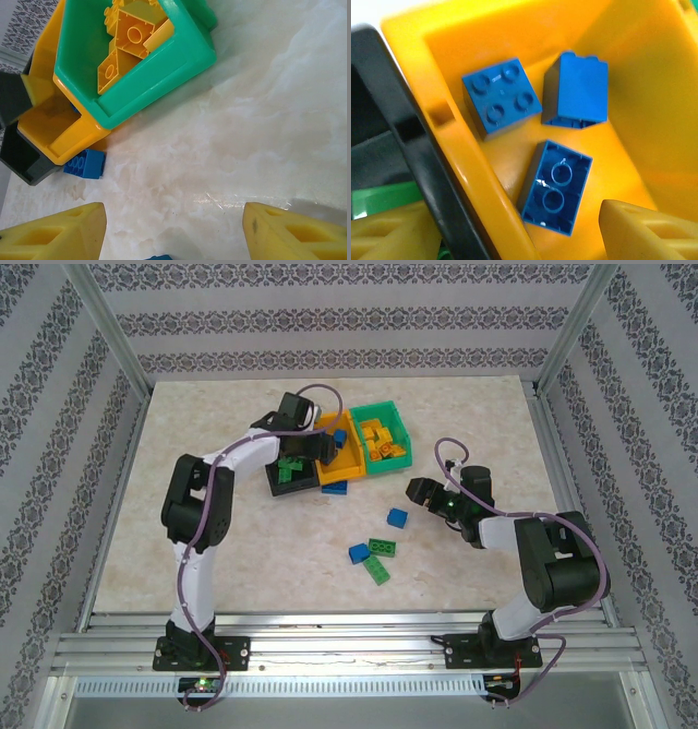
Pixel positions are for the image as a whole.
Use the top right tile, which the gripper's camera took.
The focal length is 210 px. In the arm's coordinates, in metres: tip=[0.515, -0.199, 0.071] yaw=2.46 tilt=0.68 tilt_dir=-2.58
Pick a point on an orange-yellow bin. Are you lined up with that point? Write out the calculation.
Orange-yellow bin: at (633, 81)
Spot straight below the gripper: (505, 197)
Error right in the image ≈ 0.072 m
Error up in the image ≈ 0.070 m
Image right, in the arm's axes = (cos(yaw), sin(yaw)) = (cos(2.46), sin(2.46)) = (-0.777, 0.630)
Image up, in the arm's axes = (-sin(yaw), cos(yaw)) = (-0.630, -0.777)
Move = error right · image right + error up · image up = 0.072 · (-0.777, 0.630) + 0.070 · (-0.630, -0.777) = (-0.100, -0.009) m
Goal = tip + move = (0.515, -0.199) + (-0.100, -0.009) = (0.415, -0.208) m
Length of the move = √((-0.100)² + (-0.009)²) = 0.100 m
Lined up (within 0.02 m)? 0.100 ≥ 0.02, so no
